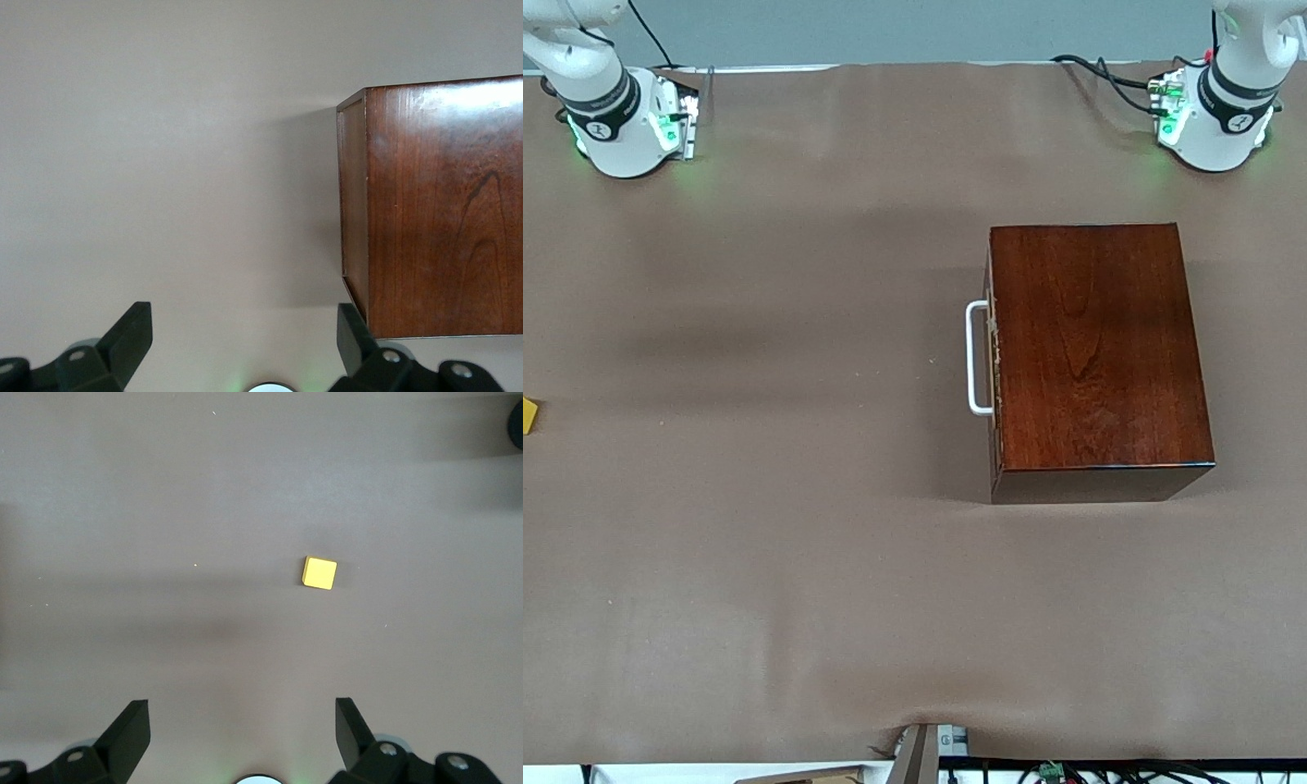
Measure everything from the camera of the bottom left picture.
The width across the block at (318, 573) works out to 5 cm.
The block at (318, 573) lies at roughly 56 cm from the camera.
